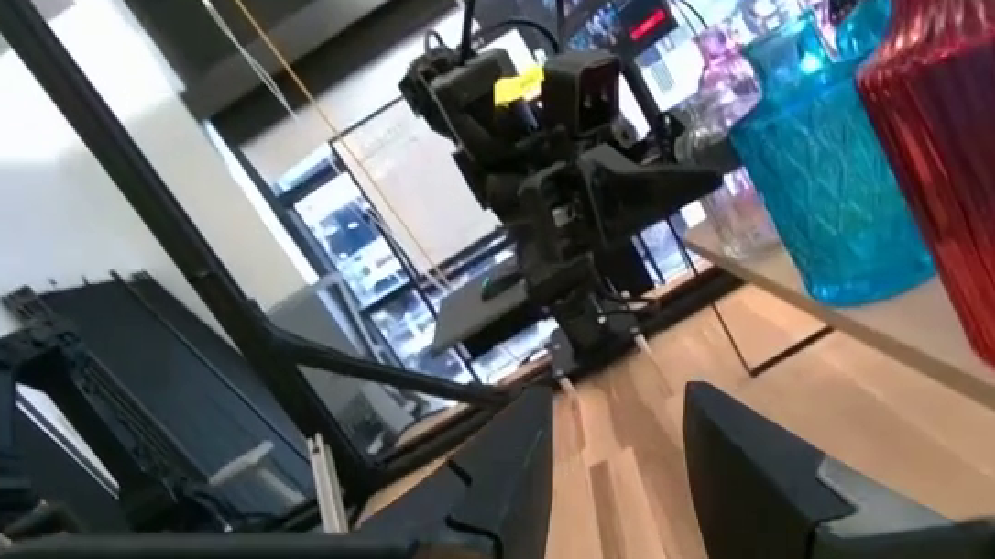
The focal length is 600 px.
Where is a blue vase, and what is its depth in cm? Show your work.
Location: (805, 142)
Edges: (801, 12), (848, 305)
Size in pixels = √((848 − 801)² + (305 − 12)²) = 297 px
True size ≈ 11.2 cm
Depth = focal length × true size / size in pixels = 600 × 11.2 / 297 = 22.6 cm
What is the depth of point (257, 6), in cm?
337.9
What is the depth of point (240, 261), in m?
3.58
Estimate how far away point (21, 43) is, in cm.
62.9
